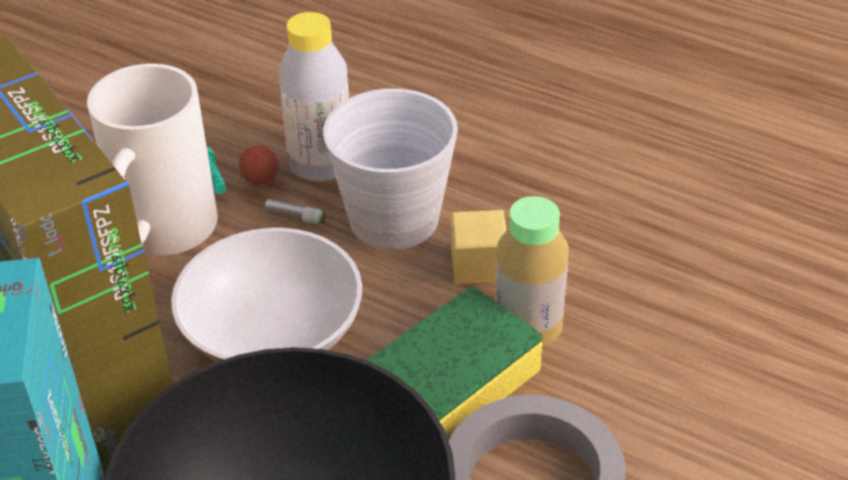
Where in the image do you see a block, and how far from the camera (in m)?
[475,245], 0.872 m

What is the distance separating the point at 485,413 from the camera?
0.782 meters

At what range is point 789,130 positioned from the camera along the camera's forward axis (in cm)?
101.4

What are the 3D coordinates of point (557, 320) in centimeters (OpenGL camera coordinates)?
(8.6, -5.2, -84.5)

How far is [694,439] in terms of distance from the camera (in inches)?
31.34

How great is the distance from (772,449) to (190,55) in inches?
22.91

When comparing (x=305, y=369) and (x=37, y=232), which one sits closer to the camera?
(x=37, y=232)

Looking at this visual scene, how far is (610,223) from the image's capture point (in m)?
0.939

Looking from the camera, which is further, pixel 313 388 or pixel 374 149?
pixel 374 149

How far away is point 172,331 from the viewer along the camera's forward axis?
0.868 metres

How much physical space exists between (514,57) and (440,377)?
0.386m

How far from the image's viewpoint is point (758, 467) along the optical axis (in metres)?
0.780

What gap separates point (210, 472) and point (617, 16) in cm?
57.7

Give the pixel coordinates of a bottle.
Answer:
[310, 93]

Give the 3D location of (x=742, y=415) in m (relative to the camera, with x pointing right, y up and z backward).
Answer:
(0.197, -0.108, -0.809)

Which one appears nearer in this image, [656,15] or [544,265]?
[544,265]

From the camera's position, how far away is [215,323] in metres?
0.864

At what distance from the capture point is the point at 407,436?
740mm

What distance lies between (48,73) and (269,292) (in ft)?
1.090
